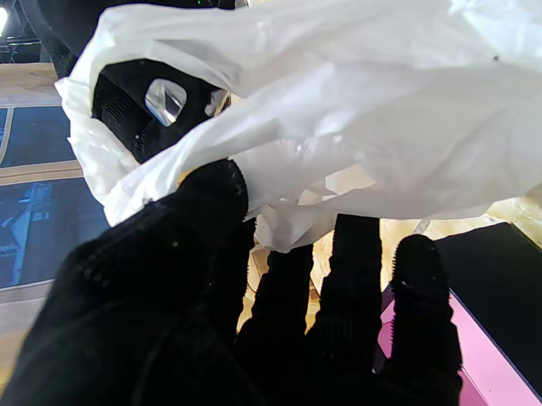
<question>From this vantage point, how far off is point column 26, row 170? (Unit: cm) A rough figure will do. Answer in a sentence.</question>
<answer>The depth of point column 26, row 170 is 60 cm.</answer>
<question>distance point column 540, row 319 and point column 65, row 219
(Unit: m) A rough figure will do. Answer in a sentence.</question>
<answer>The Euclidean distance from point column 540, row 319 to point column 65, row 219 measures 0.63 m.</answer>
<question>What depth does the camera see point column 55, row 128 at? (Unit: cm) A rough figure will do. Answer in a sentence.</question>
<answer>Seen from the camera, point column 55, row 128 lies at a depth of 72 cm.</answer>
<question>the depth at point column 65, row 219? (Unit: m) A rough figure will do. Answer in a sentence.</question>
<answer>In camera coordinates, point column 65, row 219 has a depth of 0.53 m.</answer>
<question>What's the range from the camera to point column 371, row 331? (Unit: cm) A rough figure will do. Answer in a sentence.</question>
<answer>The camera is separated from point column 371, row 331 by 11 cm.</answer>
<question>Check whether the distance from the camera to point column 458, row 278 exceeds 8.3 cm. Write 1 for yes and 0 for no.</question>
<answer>1</answer>
